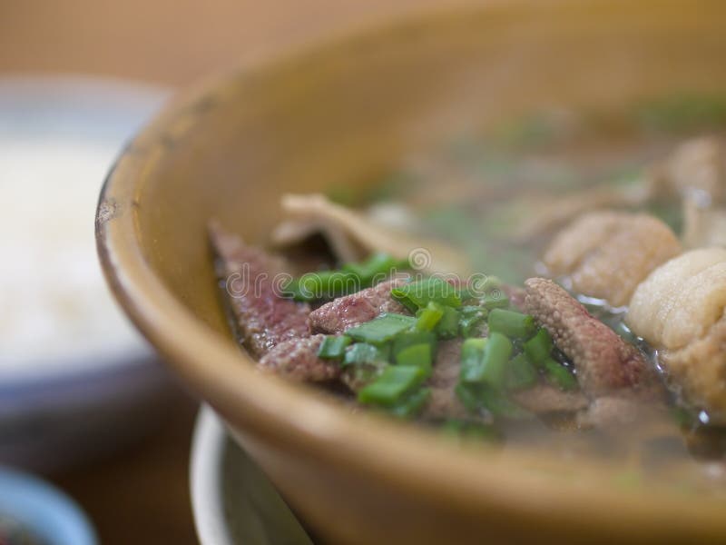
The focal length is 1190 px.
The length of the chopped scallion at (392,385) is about 1.2 centimeters.
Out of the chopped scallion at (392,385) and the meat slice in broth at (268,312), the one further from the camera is the meat slice in broth.
